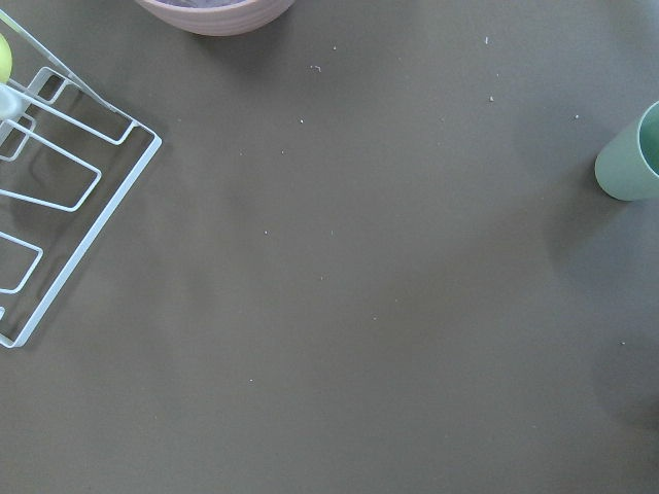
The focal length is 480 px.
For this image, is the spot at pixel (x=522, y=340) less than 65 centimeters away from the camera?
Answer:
yes
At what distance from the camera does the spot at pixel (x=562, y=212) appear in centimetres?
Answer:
around 43.9 centimeters
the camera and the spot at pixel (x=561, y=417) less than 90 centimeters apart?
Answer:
yes
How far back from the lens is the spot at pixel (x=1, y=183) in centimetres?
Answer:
around 44.0 centimeters
